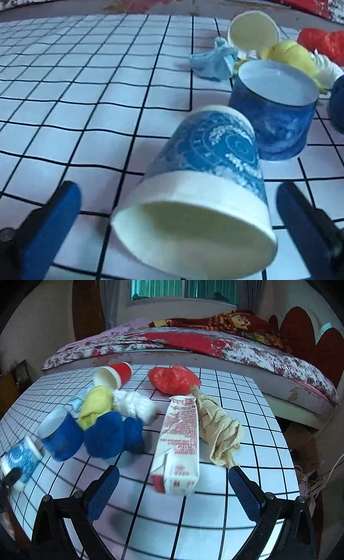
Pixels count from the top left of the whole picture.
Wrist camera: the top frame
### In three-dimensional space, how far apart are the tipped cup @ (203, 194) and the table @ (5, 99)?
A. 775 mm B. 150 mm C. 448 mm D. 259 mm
D

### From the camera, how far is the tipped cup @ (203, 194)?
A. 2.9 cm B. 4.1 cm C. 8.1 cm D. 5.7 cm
C

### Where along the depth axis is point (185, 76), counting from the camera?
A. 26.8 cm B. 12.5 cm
A

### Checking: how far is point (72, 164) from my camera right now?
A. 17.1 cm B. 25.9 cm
A

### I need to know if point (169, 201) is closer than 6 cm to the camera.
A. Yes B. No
B

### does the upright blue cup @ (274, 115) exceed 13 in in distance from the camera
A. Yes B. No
B

